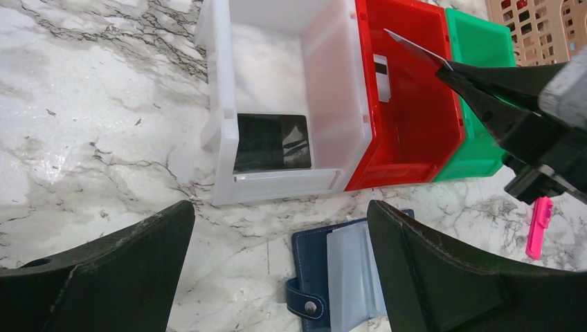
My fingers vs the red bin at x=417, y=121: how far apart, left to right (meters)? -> Right 0.144 meters.
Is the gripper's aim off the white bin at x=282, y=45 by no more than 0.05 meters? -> Yes.
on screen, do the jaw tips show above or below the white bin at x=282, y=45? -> Below.
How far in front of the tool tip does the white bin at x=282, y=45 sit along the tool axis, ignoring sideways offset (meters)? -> 0.210 meters.
